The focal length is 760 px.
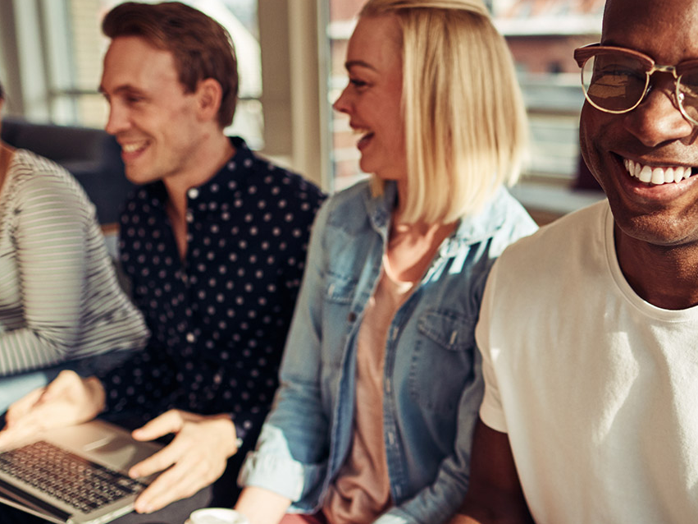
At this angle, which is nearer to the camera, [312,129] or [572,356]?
[572,356]

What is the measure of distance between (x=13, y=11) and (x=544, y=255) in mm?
2341

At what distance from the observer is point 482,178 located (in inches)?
45.3

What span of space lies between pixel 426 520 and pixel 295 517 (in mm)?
257

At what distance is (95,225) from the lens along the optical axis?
1.67m

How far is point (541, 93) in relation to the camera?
3.94 m

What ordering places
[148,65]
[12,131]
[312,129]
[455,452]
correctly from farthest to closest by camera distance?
1. [312,129]
2. [12,131]
3. [148,65]
4. [455,452]

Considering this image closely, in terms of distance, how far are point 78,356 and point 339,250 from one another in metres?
0.73

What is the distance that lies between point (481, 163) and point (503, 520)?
0.52m

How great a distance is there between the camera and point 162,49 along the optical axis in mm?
1447

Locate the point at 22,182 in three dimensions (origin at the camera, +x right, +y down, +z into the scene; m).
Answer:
(-0.66, -0.16, 1.63)

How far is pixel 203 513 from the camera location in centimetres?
100

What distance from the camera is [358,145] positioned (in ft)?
4.04

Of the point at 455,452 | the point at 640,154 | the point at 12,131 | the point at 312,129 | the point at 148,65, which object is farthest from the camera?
the point at 312,129

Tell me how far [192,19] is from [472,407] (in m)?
0.92

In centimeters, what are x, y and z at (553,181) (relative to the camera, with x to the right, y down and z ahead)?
(111, -44, 405)

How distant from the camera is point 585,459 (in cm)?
85

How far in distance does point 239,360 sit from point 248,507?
1.13 ft

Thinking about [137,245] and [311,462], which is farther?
[137,245]

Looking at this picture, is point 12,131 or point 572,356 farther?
point 12,131

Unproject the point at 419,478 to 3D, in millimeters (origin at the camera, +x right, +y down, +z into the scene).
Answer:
(109, 328, 1168)

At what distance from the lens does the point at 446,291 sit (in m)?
1.13

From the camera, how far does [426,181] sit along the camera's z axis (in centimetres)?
115
